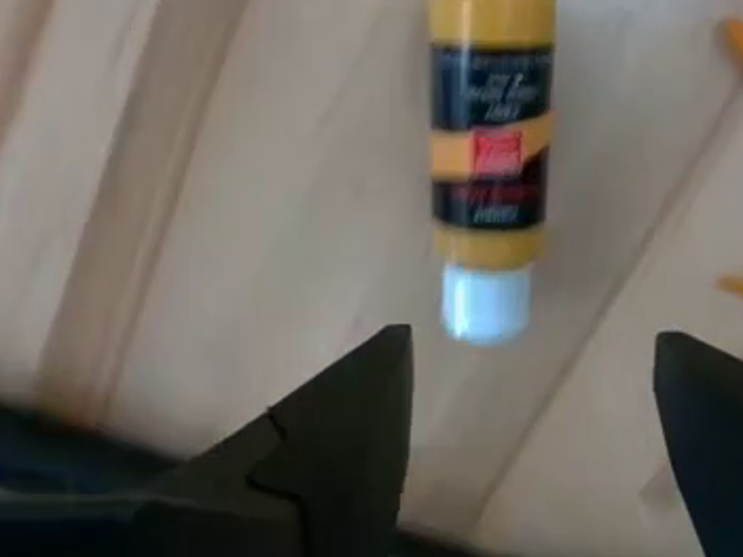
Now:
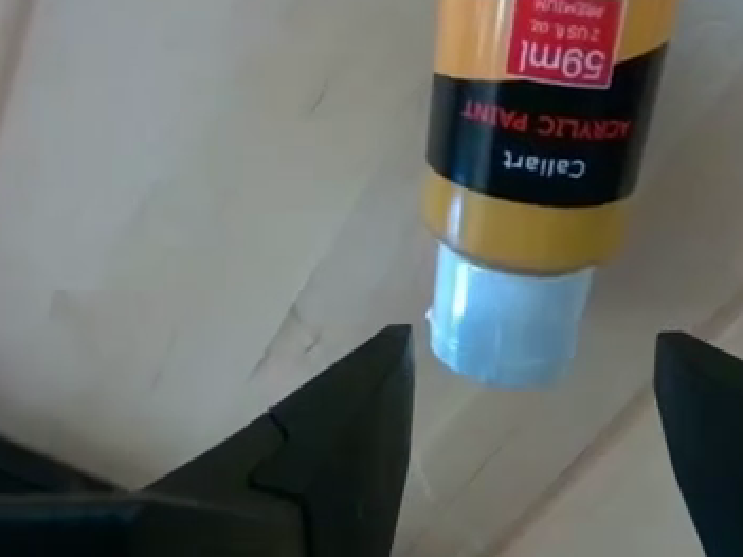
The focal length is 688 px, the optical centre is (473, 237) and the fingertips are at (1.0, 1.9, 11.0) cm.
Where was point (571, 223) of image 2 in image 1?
[516, 240]
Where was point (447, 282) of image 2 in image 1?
[450, 283]
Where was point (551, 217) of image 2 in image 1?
[504, 238]
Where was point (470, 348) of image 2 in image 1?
[470, 319]
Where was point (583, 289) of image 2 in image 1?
[528, 275]
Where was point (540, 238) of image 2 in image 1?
[501, 250]
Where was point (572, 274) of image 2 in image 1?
[522, 268]
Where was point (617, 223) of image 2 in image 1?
[542, 237]
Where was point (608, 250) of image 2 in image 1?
[539, 251]
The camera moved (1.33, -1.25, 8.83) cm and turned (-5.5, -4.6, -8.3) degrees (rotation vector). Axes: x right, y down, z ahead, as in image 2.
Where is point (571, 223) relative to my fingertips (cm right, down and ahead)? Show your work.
In image 1: (516, 240)
Lens distortion: small
Without the rotation = (516, 240) rotated by (5.5, 4.6, 8.3) degrees = (576, 184)
Disparity in y = 184 - 223 = -39 px
Pixels from centre = 184 - 237 = -53 px
Depth = (focal length × move down - pixels from centre × move ahead) / disparity = (688 × (-1.25) - (-53) × 8.83) / (-39) = (-860 - (-467.99)) / (-39) = -392.01 / (-39) = 10.1 cm
Right of the camera = (x - centre x) × depth / focal length = (571 - 473) × 10.1 / 688 = 1.4 cm
Down from the camera = (y - centre y) × depth / focal length = (223 - 237) × 10.1 / 688 = -0.2 cm
From the fingertips = (right, down, depth) - fingertips = (1.4, -0.2, 10.1) - (1.0, 1.9, 11.0) = (0.4, -2.1, -0.9) cm
Between the fingers? no
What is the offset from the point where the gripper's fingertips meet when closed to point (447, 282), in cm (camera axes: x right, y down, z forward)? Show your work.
In image 1: (450, 283)
Lens distortion: small
Without the rotation = (450, 283) rotated by (5.5, 4.6, 8.3) degrees = (503, 217)
Disparity in y = 217 - 282 = -65 px
Pixels from centre = 217 - 237 = -20 px
Depth = (focal length × move down - pixels from centre × move ahead) / disparity = (688 × (-1.25) - (-20) × 8.83) / (-65) = (-860 - (-176.6)) / (-65) = -683.4 / (-65) = 10.5 cm
Right of the camera = (x - centre x) × depth / focal length = (447 - 473) × 10.5 / 688 = -0.4 cm
Down from the camera = (y - centre y) × depth / focal length = (282 - 237) × 10.5 / 688 = 0.7 cm
From the fingertips = (right, down, depth) - fingertips = (-0.4, 0.7, 10.5) - (1.0, 1.9, 11.0) = (-1.4, -1.2, -0.5) cm
Between the fingers? maybe
